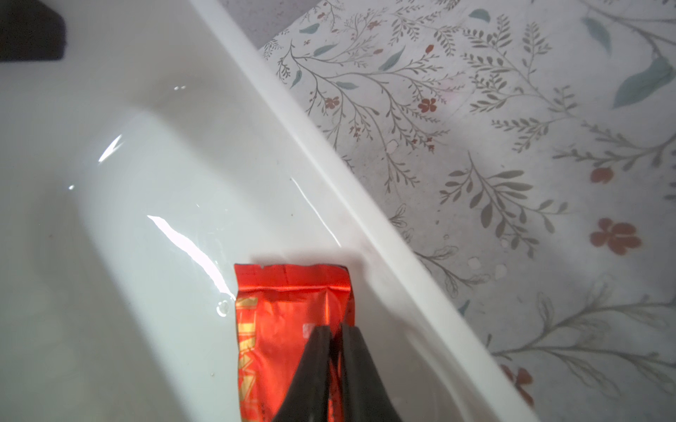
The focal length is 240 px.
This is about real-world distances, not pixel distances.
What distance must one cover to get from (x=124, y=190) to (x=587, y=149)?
0.829 ft

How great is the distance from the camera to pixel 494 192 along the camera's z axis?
140mm

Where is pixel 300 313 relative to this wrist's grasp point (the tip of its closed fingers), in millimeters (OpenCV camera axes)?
(-16, -6, 11)

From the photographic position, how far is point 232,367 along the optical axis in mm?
121

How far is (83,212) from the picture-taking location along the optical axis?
0.406 feet

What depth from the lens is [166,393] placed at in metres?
0.12

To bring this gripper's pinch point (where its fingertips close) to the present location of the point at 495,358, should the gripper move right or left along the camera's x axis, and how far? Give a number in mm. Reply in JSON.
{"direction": "right", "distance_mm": 74}

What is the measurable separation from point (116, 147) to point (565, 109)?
0.26 metres

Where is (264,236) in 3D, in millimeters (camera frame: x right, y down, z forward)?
(-38, 15, 126)

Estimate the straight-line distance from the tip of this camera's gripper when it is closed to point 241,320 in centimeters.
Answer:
4.6

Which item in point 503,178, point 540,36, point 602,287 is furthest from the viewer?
point 540,36

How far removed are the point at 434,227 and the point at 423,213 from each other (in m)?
0.01

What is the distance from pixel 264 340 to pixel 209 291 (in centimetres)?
4.2

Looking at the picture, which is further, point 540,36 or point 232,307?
point 540,36

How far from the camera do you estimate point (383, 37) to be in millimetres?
246

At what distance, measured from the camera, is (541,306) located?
111 mm

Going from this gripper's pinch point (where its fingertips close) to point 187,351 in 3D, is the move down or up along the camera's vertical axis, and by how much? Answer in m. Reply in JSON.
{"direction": "down", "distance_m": 0.020}

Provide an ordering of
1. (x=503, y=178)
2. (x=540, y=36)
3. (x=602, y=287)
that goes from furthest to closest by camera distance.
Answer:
(x=540, y=36)
(x=503, y=178)
(x=602, y=287)

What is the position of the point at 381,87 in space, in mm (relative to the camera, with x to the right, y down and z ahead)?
(42, -101, 215)

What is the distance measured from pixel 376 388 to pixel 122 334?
5.37 inches

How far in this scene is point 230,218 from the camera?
0.13m

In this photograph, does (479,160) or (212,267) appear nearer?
(212,267)

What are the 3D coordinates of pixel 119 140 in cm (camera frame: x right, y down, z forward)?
(-11.4, -3.2, 12.4)

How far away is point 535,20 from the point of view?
0.18m

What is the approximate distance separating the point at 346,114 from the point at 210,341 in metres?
0.19

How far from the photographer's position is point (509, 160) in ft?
0.47

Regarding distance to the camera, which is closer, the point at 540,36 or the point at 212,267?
the point at 212,267
